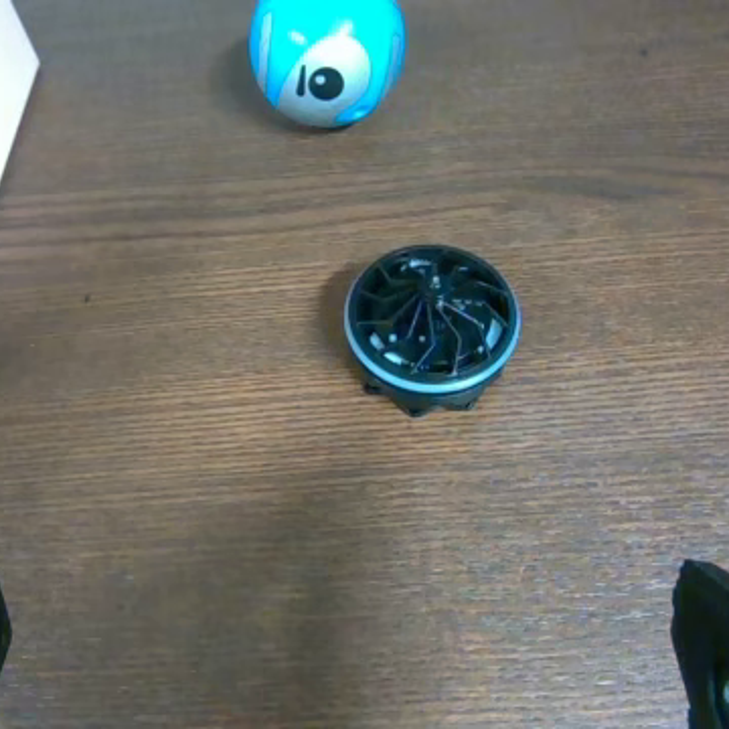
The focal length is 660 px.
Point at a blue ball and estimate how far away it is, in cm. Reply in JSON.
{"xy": [325, 43], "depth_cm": 23.1}
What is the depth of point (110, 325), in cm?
23.2
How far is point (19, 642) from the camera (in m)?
0.179
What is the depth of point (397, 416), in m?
0.207
